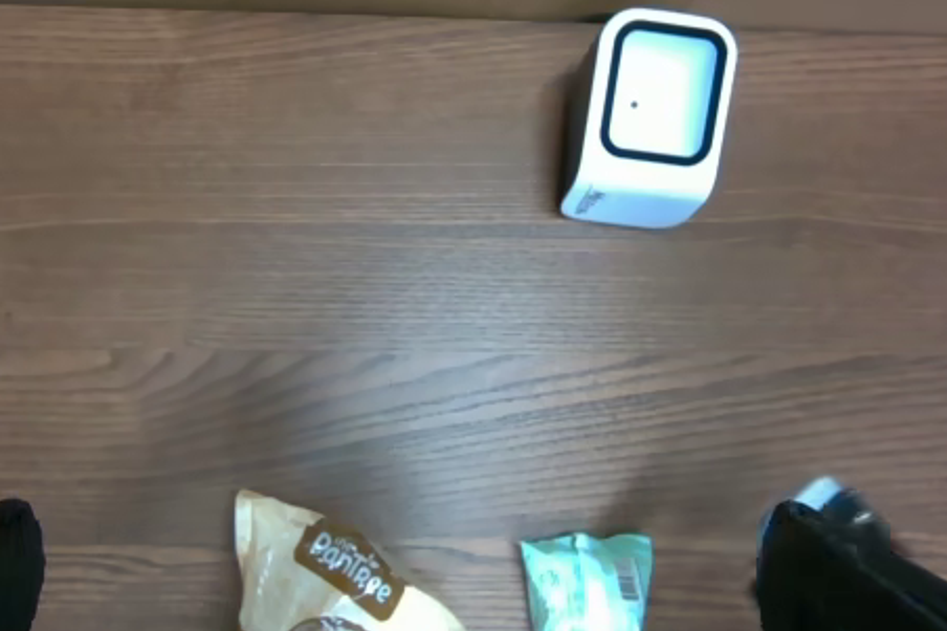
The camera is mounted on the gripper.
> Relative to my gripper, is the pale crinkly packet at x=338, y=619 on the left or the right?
Left.
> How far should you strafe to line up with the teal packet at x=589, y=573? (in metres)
0.124 m right.
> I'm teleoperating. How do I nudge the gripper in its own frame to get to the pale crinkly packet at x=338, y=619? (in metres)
0.030 m left, 0.257 m down and 0.193 m forward.
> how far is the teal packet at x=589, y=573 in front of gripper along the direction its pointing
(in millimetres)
234 mm.
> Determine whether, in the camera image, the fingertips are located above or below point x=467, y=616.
Above.
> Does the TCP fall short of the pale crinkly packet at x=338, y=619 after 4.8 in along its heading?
Yes.
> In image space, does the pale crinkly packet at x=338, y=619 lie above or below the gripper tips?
Below.
